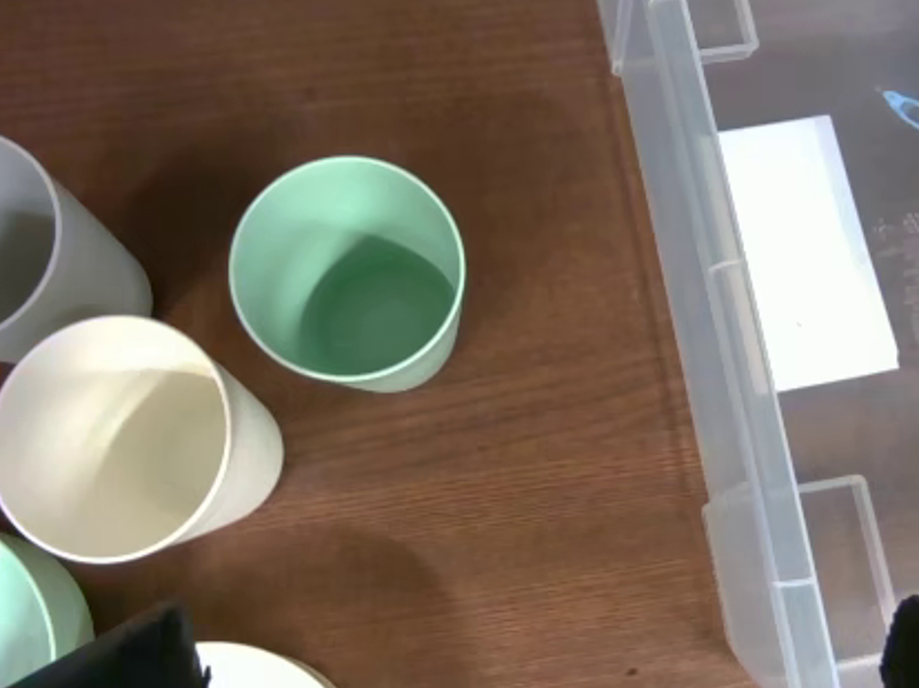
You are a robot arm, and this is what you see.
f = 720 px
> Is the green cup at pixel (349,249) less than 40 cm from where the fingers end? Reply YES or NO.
YES
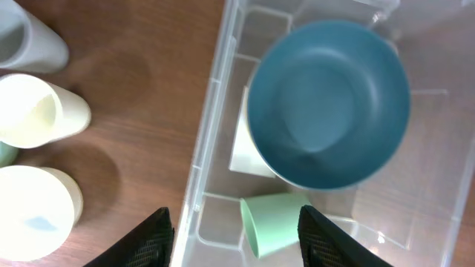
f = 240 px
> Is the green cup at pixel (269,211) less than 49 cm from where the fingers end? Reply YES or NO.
YES
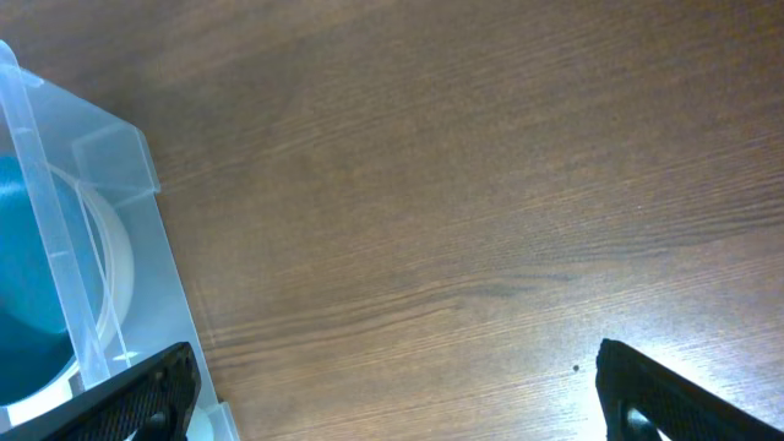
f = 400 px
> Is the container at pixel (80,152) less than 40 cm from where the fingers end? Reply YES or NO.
YES
